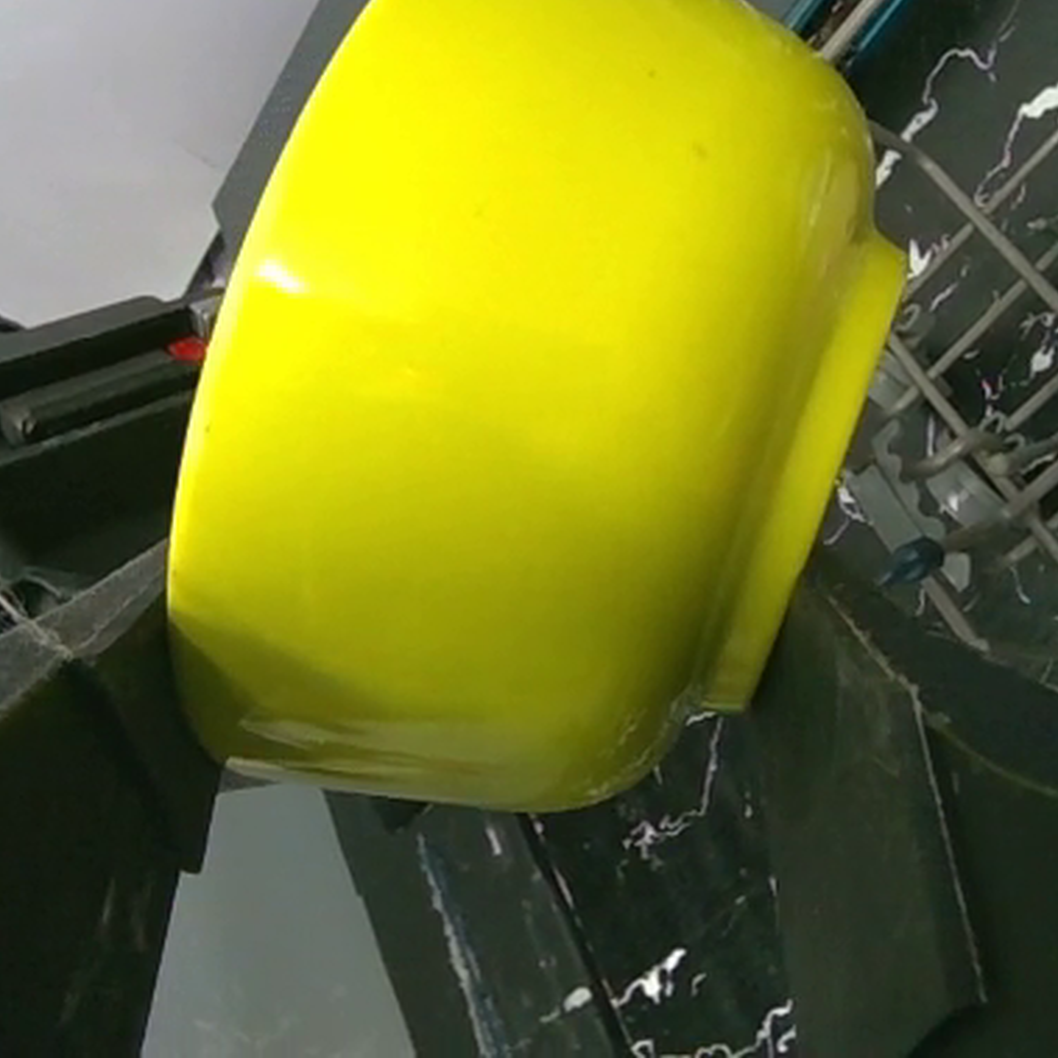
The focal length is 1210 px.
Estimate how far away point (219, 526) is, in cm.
10.5
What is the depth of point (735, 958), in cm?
42.3
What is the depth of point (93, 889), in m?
0.095
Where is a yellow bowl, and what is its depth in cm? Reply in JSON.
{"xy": [568, 283], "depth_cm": 10.3}
